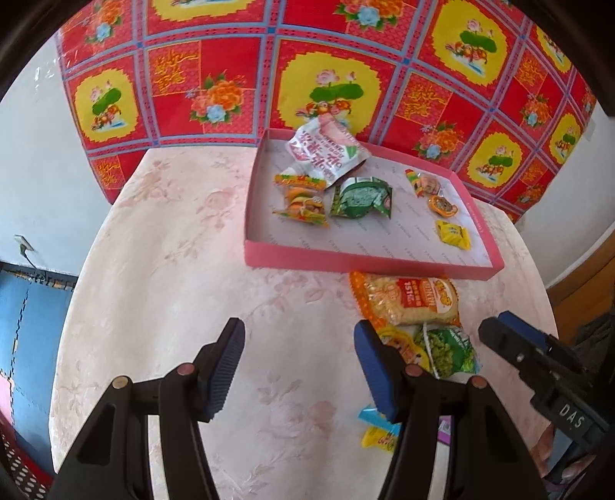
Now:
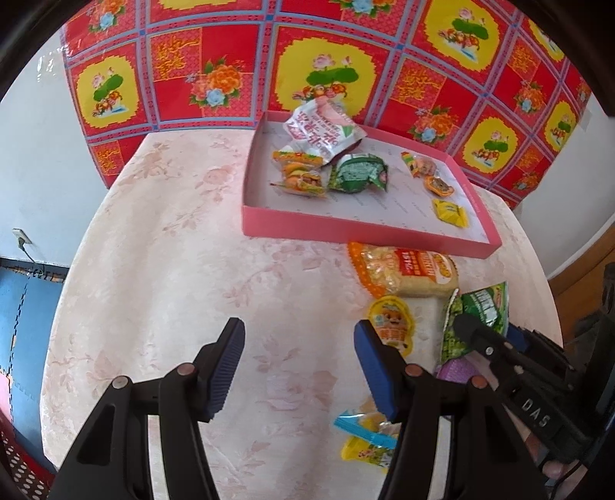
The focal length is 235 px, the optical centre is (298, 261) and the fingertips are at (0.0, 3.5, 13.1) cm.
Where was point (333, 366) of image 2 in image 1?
[333, 396]
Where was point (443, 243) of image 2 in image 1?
[445, 271]
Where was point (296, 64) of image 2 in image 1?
[299, 79]
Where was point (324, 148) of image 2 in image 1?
[328, 170]
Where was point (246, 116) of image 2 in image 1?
[248, 133]
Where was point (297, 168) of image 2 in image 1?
[300, 194]
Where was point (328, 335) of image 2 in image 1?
[329, 367]
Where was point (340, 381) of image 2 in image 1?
[339, 411]
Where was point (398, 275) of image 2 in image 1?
[400, 307]
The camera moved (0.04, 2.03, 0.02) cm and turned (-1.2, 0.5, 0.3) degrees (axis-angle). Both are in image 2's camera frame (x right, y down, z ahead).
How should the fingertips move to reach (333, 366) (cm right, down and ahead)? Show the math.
Same point in image 1: (333, 396)
Lens distortion: too large to triangulate
Depth by eye ~ 14.0 cm
Right of the camera ~ 2.3 cm
Down from the camera ~ 6.7 cm
From the fingertips = (right, down, depth) - fingertips = (2.3, 6.7, 14.0) - (0.0, 3.5, 13.1) = (2.3, 3.2, 0.9) cm
Would the fingertips close on that exact spot? no
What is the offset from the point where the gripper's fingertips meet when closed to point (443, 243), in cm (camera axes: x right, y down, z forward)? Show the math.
Same point in image 1: (445, 271)
Lens distortion: too large to triangulate
Depth by eye ~ 18.6 cm
Right of the camera ~ 13.3 cm
Down from the camera ~ -1.7 cm
From the fingertips = (right, down, depth) - fingertips = (13.3, -1.7, 18.6) - (0.0, 3.5, 13.1) = (13.3, -5.2, 5.5) cm
Would the fingertips close on that exact spot? no
